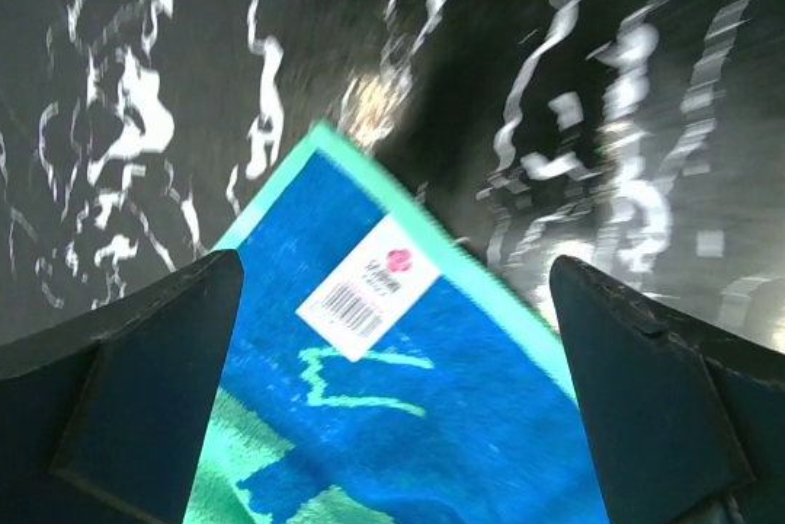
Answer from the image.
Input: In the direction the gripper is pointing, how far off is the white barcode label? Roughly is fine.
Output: 0.03 metres
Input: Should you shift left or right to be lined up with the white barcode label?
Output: left
